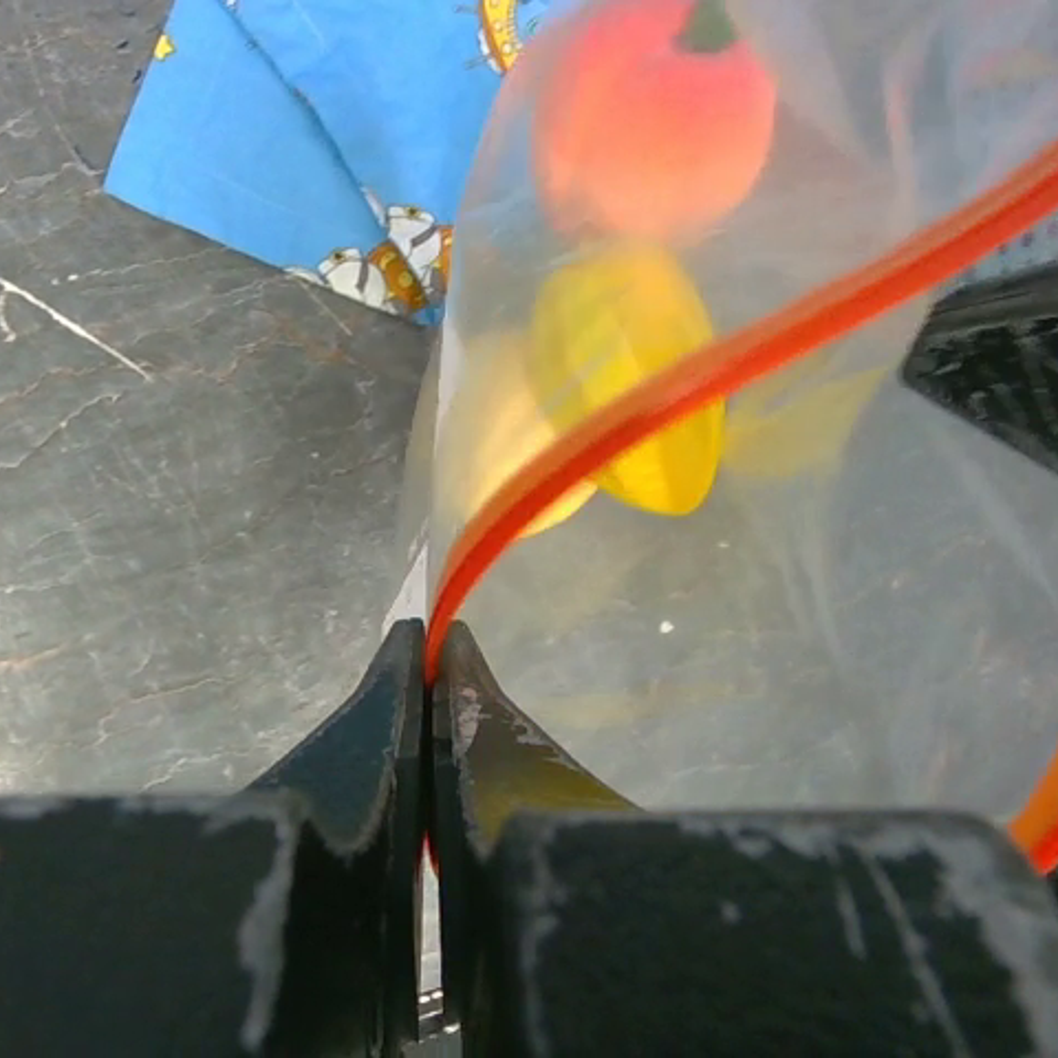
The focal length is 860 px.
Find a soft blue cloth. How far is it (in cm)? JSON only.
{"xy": [305, 131], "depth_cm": 37.7}
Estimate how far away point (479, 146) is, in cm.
39.6
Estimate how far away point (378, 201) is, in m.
0.385
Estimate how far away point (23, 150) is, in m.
0.342
